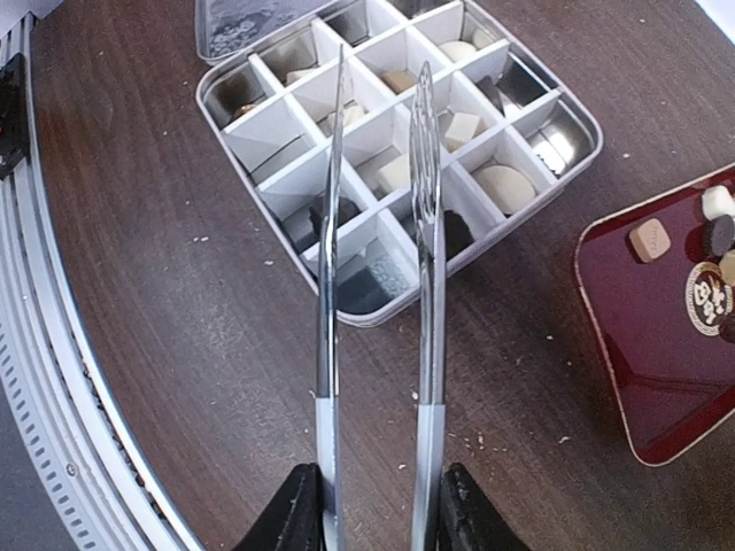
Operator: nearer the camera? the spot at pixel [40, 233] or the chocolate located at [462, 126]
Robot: the chocolate located at [462, 126]
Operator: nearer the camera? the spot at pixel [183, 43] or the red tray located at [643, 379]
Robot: the red tray located at [643, 379]
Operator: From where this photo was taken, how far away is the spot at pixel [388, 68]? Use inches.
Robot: roughly 9.2in
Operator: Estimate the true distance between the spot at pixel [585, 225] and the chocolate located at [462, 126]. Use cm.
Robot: roughly 10.8cm
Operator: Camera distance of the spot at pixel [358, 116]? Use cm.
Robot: roughly 23.3cm
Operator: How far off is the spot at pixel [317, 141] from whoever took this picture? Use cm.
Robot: roughly 19.9cm
